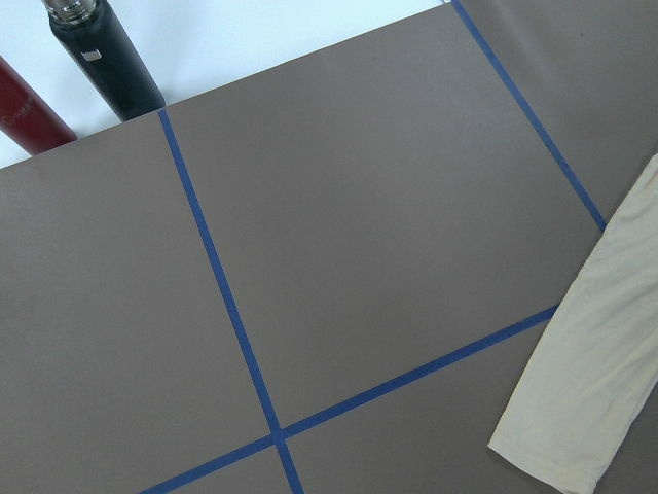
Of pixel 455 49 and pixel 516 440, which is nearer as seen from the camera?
pixel 516 440

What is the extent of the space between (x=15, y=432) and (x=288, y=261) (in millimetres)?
301

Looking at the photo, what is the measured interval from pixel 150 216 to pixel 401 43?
0.390 metres

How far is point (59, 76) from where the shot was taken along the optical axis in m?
0.613

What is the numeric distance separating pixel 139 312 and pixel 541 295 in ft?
1.360

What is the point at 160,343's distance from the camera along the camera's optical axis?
475 mm

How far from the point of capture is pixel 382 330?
0.482 metres

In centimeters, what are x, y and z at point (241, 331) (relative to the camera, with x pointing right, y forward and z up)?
(-8.9, 48.1, -8.2)

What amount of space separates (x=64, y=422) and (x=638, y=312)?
575 mm

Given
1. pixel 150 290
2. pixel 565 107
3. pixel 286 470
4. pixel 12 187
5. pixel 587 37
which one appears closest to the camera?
pixel 286 470

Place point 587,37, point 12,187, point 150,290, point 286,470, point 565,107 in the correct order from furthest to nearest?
point 587,37 → point 565,107 → point 12,187 → point 150,290 → point 286,470

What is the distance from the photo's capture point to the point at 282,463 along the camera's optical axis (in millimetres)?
434

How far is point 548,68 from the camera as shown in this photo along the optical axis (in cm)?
61.7

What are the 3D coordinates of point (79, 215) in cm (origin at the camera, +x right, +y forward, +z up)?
(-27.7, 53.0, 3.8)

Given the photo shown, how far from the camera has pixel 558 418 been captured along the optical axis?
1.471ft

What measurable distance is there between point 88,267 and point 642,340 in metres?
0.573

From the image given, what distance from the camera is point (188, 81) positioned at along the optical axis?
2.087 feet

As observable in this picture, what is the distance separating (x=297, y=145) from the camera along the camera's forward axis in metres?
0.568

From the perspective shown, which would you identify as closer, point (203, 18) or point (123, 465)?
point (123, 465)

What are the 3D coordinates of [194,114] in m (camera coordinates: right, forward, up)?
(-0.164, 0.584, 0.165)

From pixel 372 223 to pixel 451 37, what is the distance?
0.298m

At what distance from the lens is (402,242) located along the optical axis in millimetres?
520

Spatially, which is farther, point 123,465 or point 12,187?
point 12,187
